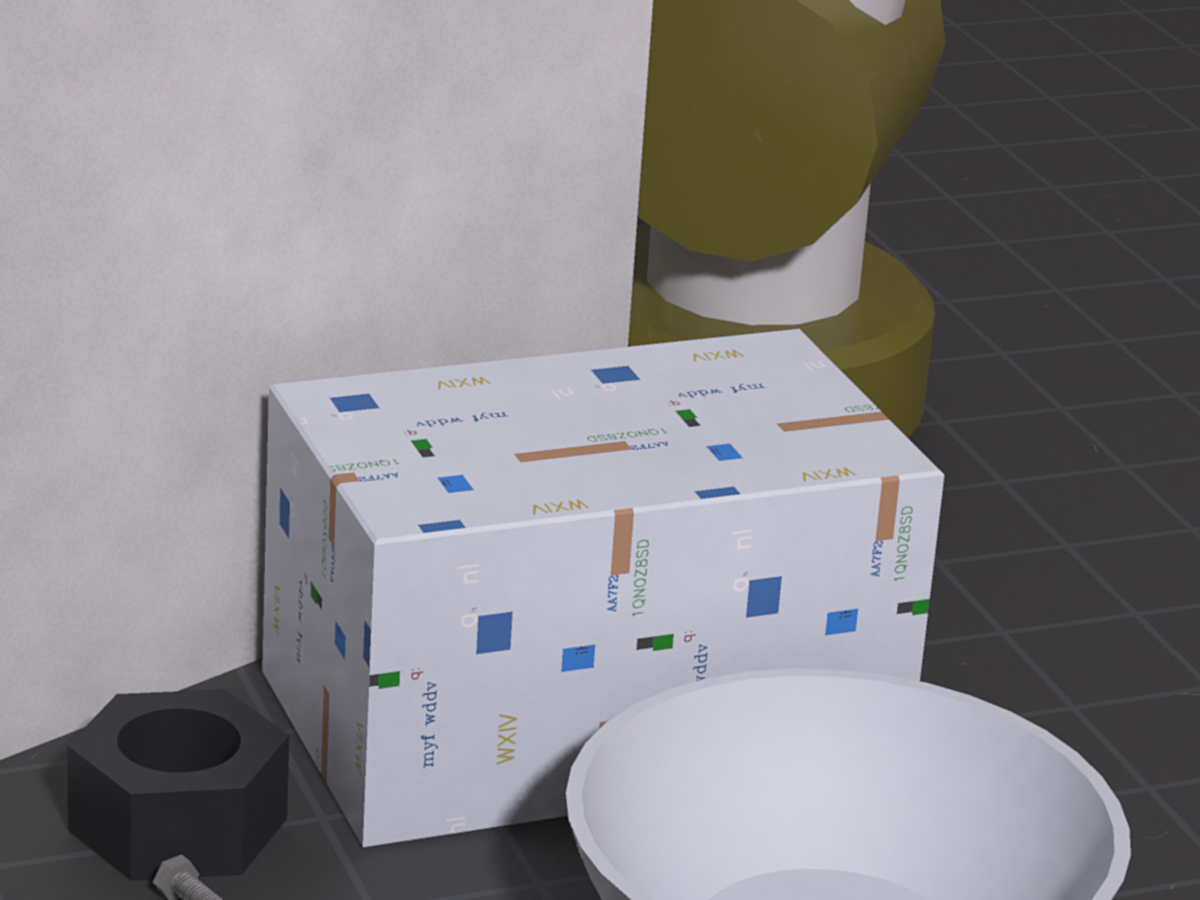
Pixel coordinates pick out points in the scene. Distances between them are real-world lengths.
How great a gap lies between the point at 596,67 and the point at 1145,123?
1.219 ft

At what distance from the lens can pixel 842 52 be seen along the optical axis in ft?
2.69

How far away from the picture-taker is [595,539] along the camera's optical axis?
2.295 feet

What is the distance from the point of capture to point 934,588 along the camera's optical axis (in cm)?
82.8

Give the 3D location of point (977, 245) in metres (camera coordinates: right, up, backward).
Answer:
(0.109, 0.059, -1.015)

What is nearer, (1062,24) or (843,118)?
(843,118)

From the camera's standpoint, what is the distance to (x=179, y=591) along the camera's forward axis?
0.75 meters

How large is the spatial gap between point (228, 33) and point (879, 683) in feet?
0.61

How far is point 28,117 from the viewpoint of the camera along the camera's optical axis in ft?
2.22

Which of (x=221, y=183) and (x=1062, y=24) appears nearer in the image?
(x=221, y=183)

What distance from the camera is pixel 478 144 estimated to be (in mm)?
767

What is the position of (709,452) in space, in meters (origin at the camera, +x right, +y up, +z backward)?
(0.023, -0.001, -0.725)

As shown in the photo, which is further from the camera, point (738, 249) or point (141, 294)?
point (738, 249)

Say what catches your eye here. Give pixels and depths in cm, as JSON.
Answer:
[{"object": "nut", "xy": [178, 782], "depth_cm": 69.3}]

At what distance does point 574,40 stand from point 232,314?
0.10m

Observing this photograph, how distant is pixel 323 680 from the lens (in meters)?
0.73

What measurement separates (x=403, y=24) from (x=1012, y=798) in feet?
0.67

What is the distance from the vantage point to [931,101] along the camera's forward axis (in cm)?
111.9
